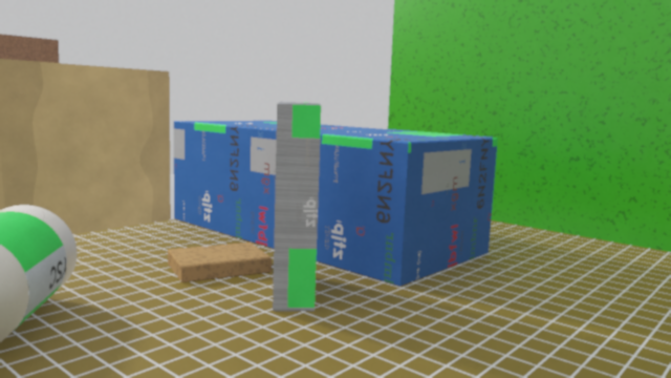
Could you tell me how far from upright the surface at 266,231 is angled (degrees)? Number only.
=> 0
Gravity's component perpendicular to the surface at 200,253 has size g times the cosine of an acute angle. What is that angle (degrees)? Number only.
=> 0
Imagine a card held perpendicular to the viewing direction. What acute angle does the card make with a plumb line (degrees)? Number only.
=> 9
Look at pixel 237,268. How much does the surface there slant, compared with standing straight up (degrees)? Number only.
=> 0
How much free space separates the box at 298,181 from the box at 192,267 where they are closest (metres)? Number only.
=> 0.007
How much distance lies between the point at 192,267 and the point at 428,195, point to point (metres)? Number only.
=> 0.141
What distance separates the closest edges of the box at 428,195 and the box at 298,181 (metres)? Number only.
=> 0.024
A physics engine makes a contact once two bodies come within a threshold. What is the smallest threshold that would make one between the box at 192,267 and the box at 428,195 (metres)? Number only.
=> 0.024
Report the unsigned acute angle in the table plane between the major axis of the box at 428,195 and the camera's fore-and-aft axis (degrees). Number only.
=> 48
